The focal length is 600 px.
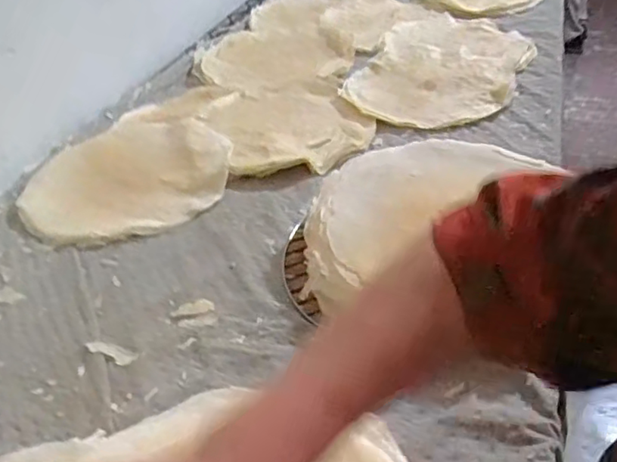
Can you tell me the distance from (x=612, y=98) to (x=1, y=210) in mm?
2232

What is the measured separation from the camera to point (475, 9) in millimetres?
1601

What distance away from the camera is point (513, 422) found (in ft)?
2.194

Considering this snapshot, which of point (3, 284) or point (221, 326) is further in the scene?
point (3, 284)

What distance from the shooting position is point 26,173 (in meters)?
1.235

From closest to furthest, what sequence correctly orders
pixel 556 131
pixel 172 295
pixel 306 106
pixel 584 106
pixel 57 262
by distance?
pixel 172 295 < pixel 57 262 < pixel 556 131 < pixel 306 106 < pixel 584 106

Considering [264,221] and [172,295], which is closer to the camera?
[172,295]

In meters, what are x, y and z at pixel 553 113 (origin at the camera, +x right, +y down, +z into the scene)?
(0.494, -0.237, 1.182)

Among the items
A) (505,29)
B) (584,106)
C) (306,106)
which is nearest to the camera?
(306,106)

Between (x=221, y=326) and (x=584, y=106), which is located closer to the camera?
(x=221, y=326)

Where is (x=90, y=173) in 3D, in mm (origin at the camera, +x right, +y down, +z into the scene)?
(-421, -112, 1209)

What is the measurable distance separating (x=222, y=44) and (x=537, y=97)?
2.744 ft

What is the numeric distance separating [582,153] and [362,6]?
3.643ft

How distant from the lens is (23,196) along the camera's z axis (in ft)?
3.751

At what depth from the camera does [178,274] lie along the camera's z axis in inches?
37.89

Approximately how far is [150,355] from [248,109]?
67.3 centimetres

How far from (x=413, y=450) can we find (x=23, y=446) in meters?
0.460

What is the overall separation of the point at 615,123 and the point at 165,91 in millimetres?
1737

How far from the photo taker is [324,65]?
1474mm

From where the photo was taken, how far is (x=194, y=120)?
1311mm

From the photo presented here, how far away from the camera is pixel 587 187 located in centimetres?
30.9

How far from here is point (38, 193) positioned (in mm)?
1156

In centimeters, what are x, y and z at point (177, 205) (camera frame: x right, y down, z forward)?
(-23.3, -4.6, 110.0)
